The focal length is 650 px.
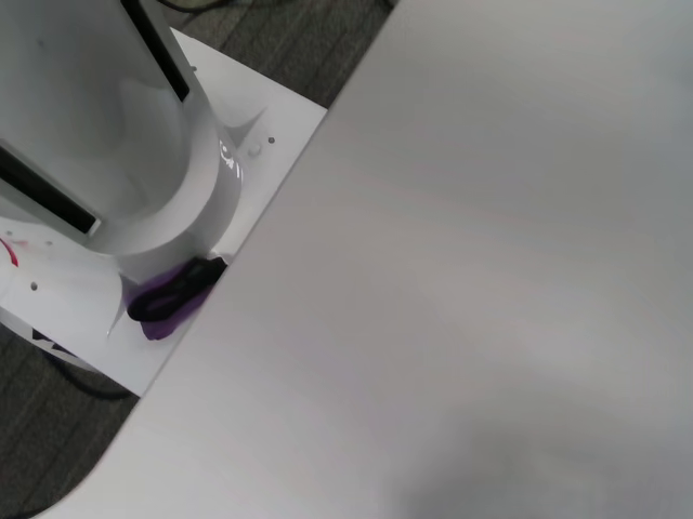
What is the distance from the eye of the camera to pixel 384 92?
0.782 ft

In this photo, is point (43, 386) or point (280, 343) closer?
point (280, 343)

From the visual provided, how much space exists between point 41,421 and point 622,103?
851mm

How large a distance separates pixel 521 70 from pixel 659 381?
0.381ft

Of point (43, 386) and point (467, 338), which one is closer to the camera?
point (467, 338)

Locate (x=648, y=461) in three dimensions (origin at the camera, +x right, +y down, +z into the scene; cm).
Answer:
(9.0, 6.1, 20.2)

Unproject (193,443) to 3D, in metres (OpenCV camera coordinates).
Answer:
(-0.051, 0.059, 0.211)

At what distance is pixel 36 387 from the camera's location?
87.7 cm

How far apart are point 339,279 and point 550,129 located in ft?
0.299

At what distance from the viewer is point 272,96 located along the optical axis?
67.2cm

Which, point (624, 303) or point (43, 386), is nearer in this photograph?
point (624, 303)

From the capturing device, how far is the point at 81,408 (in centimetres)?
86.9

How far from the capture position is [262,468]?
208 millimetres

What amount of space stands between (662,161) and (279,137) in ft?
1.569

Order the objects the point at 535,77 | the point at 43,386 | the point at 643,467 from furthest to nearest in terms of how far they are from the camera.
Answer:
the point at 43,386 > the point at 535,77 > the point at 643,467

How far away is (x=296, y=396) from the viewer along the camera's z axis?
0.698 feet

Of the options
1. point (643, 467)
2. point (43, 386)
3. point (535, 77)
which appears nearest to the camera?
point (643, 467)

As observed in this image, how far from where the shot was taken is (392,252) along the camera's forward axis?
22.3 centimetres

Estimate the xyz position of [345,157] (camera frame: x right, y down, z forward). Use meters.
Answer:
(-0.003, -0.037, 0.233)

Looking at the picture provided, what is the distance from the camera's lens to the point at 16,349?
895 mm

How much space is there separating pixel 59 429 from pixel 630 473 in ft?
2.706

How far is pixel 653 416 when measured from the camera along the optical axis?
0.205 meters

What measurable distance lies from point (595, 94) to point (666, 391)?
0.342 feet
